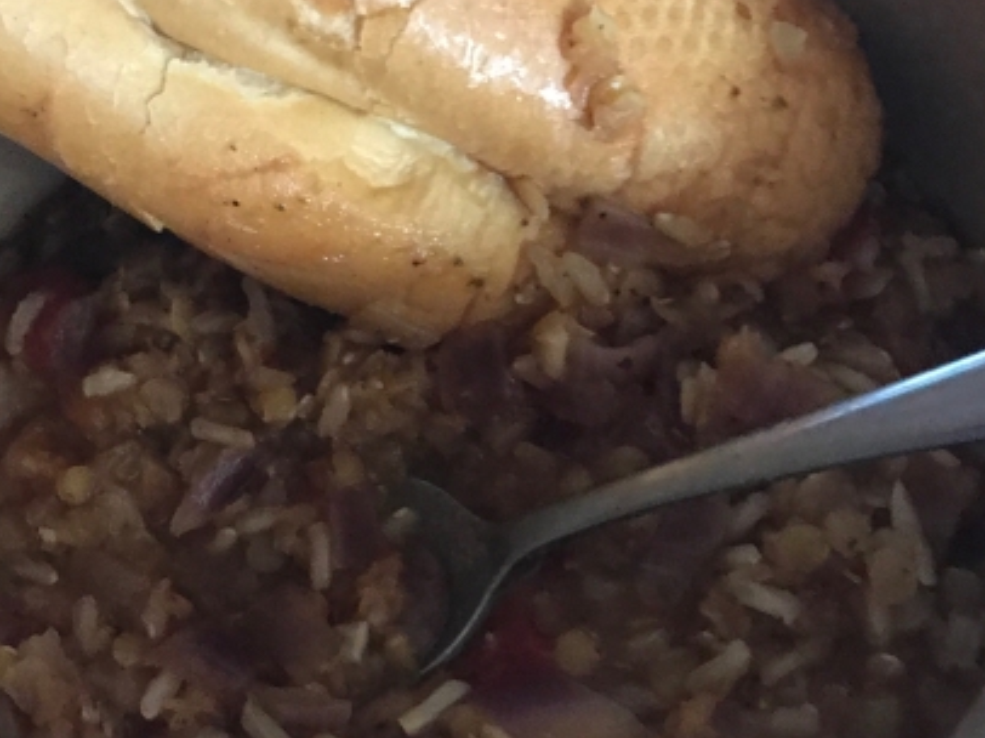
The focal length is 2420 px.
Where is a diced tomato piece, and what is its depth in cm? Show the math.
Location: (508, 644)
Edge pixels: (481, 685), (530, 591)
Size in pixels = √((530 − 481)² + (685 − 591)²) = 106 px
True size ≈ 1.3 cm
Distance = focal length × true size ÷ size in pixels = 2420 × 1.3 ÷ 106 = 29.7 cm
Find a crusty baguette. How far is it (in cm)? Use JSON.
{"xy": [112, 91], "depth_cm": 27.9}
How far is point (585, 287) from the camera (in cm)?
30.7
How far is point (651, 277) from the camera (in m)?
0.311
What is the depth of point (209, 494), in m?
0.312
